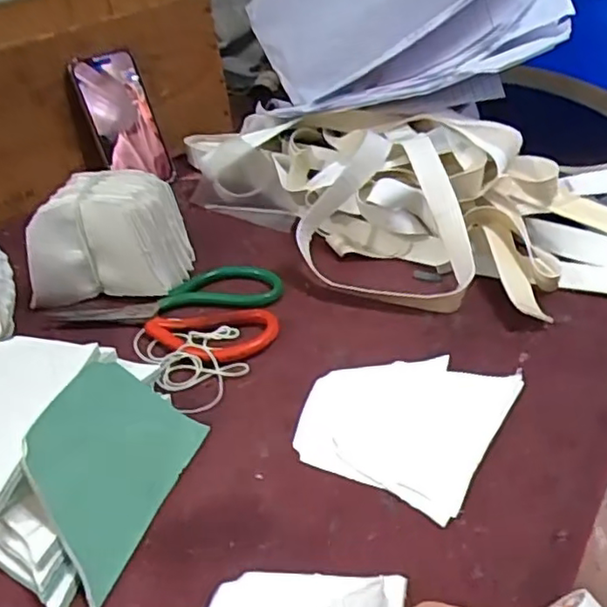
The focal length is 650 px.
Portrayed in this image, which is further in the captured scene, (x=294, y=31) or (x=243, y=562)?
(x=294, y=31)

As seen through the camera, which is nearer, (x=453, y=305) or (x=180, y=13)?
(x=453, y=305)

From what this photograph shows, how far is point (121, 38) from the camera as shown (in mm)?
698

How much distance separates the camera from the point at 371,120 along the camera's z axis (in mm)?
624

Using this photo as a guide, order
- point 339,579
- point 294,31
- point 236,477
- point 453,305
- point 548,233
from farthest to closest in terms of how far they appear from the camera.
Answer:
point 294,31 > point 548,233 > point 453,305 > point 236,477 > point 339,579

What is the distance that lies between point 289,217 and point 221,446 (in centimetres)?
29.4

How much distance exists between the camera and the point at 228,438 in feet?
1.37

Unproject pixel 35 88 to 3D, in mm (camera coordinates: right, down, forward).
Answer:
(-265, -212, 642)

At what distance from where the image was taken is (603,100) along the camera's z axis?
0.69 meters

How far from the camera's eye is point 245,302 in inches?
20.60

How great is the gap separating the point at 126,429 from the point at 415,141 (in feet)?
1.12

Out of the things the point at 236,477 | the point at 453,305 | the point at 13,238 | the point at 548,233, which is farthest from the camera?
the point at 13,238

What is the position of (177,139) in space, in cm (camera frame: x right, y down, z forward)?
(-14.6, -19.1, 75.5)

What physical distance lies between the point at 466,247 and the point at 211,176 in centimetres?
28.6

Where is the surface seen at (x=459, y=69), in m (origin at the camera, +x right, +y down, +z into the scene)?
(0.136, -0.205, 0.569)

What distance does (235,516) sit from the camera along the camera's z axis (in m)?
0.37

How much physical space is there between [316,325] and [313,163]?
20.5 cm

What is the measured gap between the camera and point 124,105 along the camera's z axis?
0.69m

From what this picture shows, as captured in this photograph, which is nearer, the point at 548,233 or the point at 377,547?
the point at 377,547

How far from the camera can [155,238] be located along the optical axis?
53.4cm

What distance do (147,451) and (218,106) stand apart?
529mm

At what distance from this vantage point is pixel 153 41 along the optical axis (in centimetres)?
71.2

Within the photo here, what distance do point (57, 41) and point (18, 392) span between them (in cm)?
35.0
